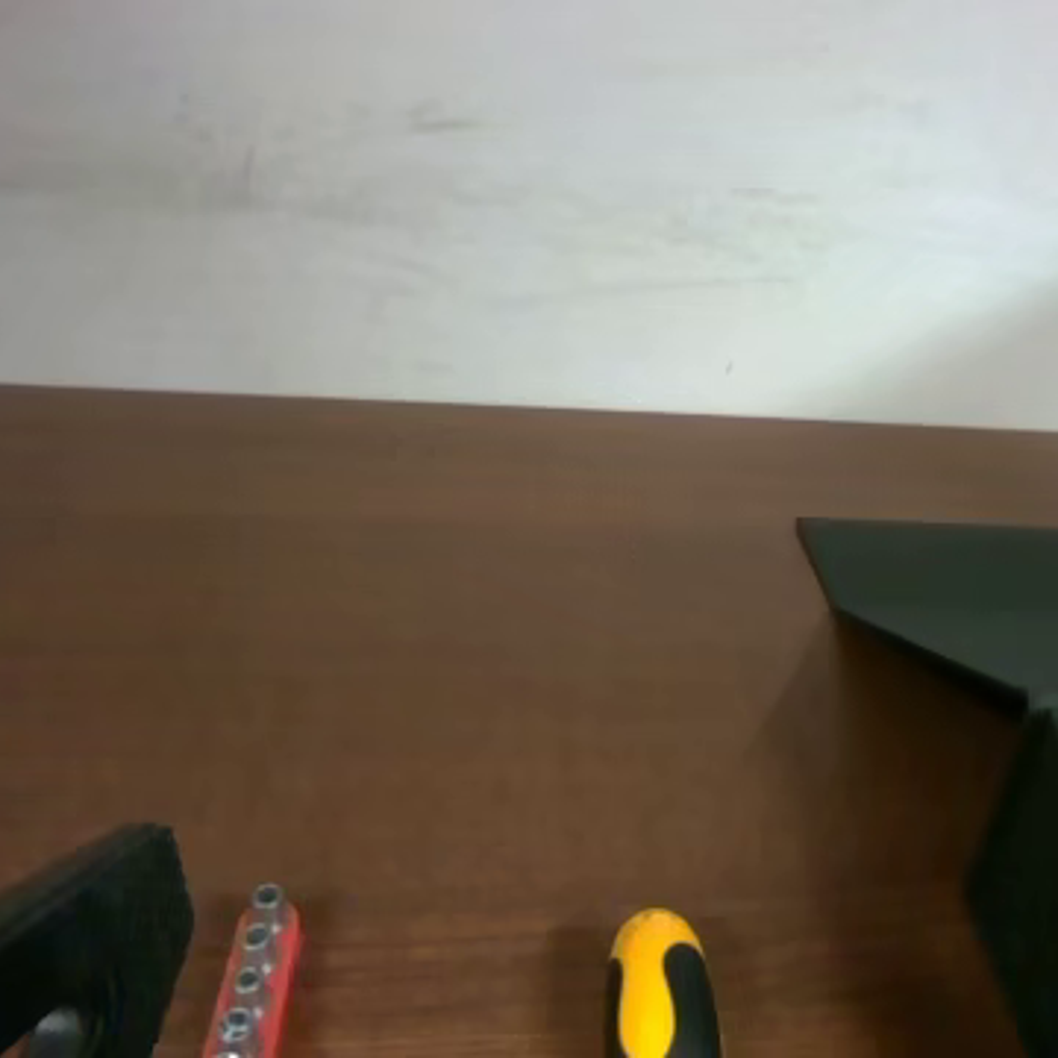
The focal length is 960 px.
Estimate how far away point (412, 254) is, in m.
0.574
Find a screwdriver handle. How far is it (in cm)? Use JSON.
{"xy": [662, 1012], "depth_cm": 23.4}
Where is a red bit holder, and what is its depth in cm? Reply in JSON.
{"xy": [260, 983], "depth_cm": 24.4}
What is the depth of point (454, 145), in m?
0.545
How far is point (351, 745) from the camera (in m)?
0.347
